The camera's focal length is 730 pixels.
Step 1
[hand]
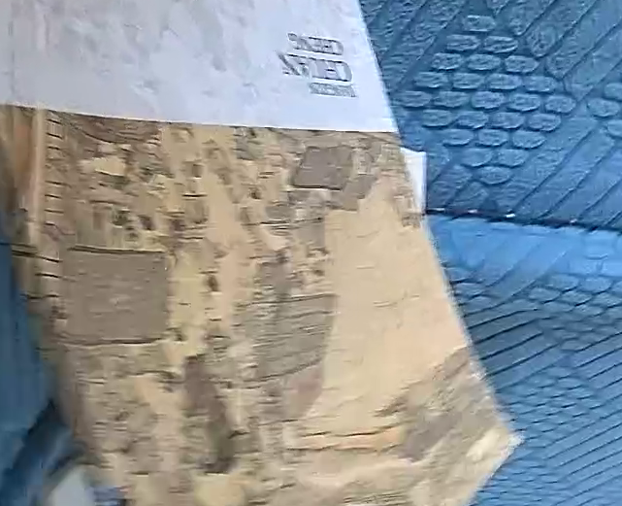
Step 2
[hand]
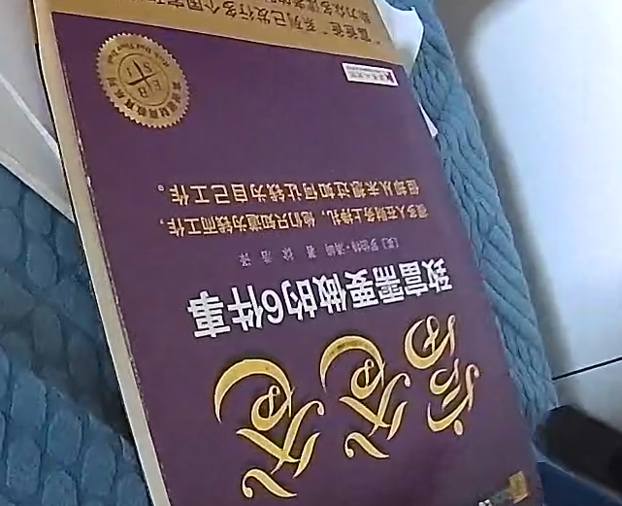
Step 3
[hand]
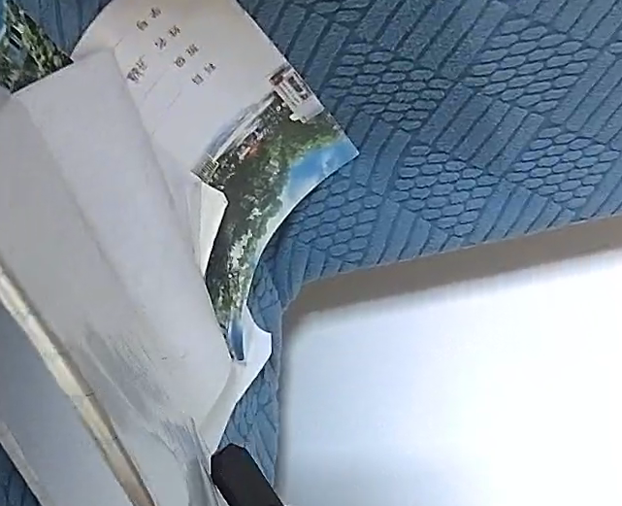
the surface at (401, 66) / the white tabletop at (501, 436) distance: 0.296 m.
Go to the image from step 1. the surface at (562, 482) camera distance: 0.495 m.
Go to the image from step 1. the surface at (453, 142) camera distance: 0.327 m.
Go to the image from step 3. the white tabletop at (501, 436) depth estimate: 0.539 m.
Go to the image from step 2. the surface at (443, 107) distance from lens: 0.362 m.
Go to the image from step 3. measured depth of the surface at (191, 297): 0.388 m.
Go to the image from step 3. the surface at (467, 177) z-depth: 0.468 m.
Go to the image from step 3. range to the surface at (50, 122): 0.302 m.
